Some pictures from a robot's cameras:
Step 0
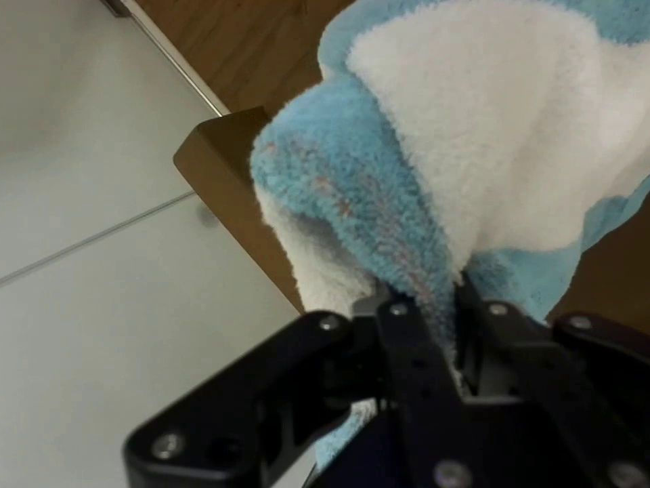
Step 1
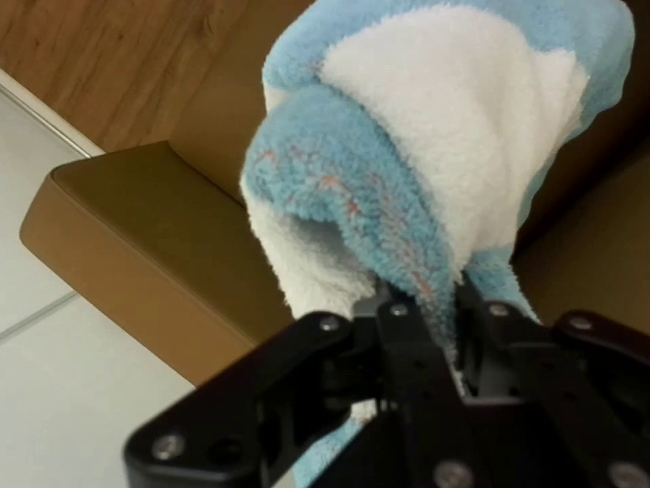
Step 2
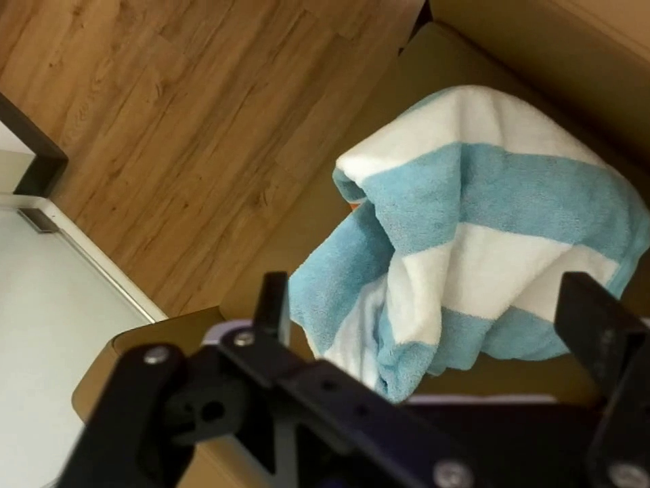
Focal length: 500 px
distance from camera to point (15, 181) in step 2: 52 in.
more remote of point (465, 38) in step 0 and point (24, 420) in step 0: Point (24, 420) in step 0.
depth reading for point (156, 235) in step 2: 52 in.
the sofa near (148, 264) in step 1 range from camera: 21 in.
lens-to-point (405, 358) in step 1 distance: 4 in.
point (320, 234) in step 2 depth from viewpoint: 30 in.
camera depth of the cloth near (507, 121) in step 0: 6 in.
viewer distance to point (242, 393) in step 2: 4 in.
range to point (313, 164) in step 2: 47 in.
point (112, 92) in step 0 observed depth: 57 in.
